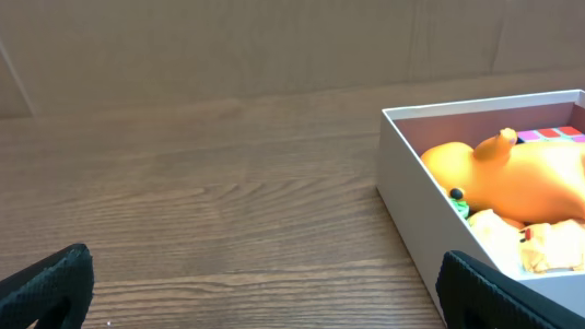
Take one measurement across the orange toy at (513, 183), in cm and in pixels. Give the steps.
Actual size ≈ 5.9 cm
Endpoints: (509, 219), (519, 144)
Size in the image = √((519 − 509)² + (219 − 144)²) = 76 px
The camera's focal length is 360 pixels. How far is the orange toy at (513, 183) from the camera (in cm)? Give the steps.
Distance = focal length × actual size / size in the image = 360 × 5.9 / 76 = 27.9 cm
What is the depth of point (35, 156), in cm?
50.5
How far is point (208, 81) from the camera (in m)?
0.596
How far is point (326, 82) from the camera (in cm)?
59.9
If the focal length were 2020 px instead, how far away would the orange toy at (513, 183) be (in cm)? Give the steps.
Distance = focal length × actual size / size in the image = 2020 × 5.9 / 76 = 156.8 cm
